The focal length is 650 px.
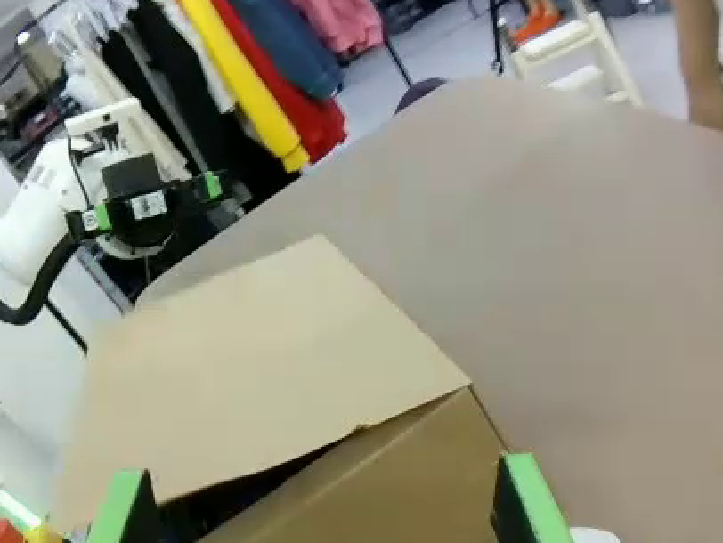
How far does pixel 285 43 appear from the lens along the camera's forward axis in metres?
1.777

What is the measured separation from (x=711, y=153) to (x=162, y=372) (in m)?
0.415

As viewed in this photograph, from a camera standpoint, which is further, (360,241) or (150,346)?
(360,241)

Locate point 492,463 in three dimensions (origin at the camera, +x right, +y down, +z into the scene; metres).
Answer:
(0.058, 0.083, 0.269)

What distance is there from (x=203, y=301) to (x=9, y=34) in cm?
660.1

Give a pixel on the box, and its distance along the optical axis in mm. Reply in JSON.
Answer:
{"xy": [259, 367], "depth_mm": 339}

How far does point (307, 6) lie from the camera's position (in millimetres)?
1898

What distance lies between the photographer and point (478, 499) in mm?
274

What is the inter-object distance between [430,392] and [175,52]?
1730 mm

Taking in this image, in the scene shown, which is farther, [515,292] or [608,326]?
[515,292]

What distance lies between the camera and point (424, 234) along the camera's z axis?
0.577 metres

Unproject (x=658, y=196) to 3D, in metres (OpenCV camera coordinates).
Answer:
(0.212, -0.054, 0.426)

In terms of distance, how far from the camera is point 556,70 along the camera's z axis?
8.853ft

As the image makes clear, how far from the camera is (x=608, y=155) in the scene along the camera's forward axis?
50.7cm

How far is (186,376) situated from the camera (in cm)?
36.1

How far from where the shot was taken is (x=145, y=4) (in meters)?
1.722

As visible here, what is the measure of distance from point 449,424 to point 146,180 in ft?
1.469

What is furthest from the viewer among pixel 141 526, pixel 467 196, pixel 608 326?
pixel 467 196
